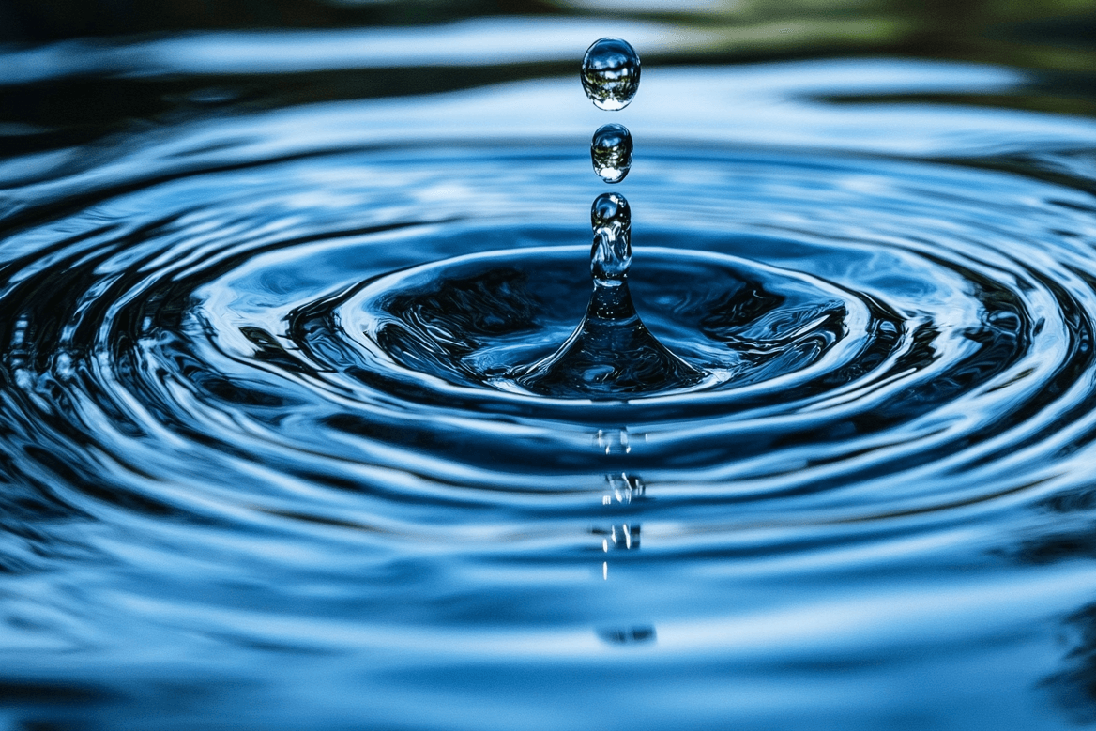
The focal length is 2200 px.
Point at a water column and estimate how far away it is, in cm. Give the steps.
Position in the image: (611, 304)
Endpoints: (609, 395), (611, 39)
Apparent size = sqrt((611 - 609)^2 + (395 - 39)^2) = 356 px
True size ≈ 4.0 cm
Depth = focal length * true size / apparent size = 2200 * 4.0 / 356 = 24.7 cm
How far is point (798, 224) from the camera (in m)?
0.283
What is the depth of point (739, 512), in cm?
20.2
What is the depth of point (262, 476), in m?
0.210
